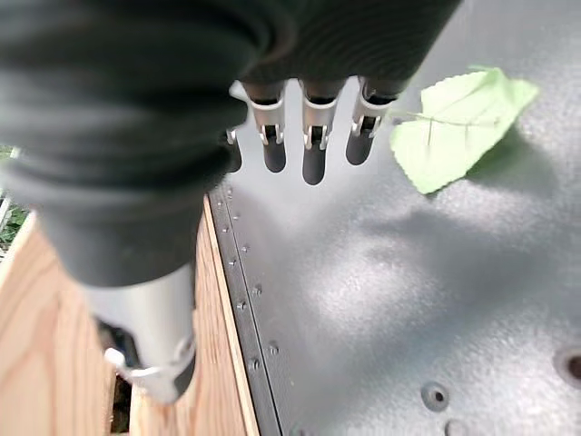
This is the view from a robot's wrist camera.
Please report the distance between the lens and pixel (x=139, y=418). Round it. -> 13 centimeters
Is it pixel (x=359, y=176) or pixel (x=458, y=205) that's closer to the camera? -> pixel (x=458, y=205)
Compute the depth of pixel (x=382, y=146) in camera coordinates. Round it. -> 18 centimeters
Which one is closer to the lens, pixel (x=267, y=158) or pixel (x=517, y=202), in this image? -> pixel (x=517, y=202)
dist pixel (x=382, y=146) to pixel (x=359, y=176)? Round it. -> 2 centimeters
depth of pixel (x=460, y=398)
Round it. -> 11 centimeters
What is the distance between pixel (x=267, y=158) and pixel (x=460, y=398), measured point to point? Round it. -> 15 centimeters
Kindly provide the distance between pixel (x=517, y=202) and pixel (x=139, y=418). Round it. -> 19 centimeters
